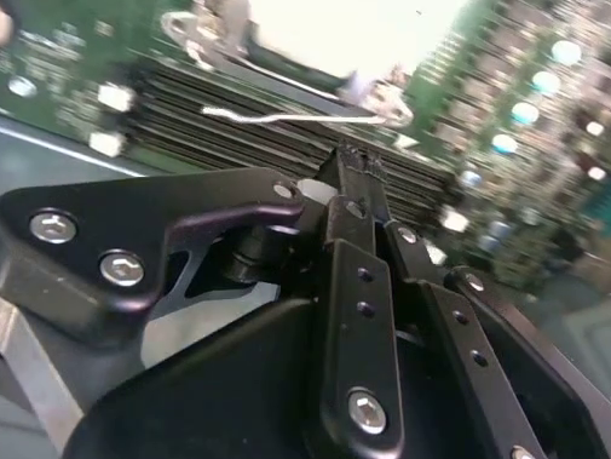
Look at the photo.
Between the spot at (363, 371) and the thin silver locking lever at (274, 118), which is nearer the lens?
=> spot at (363, 371)
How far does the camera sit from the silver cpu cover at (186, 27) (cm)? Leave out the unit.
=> 17.7
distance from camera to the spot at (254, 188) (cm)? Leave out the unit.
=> 10.6
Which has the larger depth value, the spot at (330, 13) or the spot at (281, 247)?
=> spot at (330, 13)
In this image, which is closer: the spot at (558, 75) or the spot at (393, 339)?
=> spot at (393, 339)
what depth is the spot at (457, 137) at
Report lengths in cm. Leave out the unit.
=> 19.9
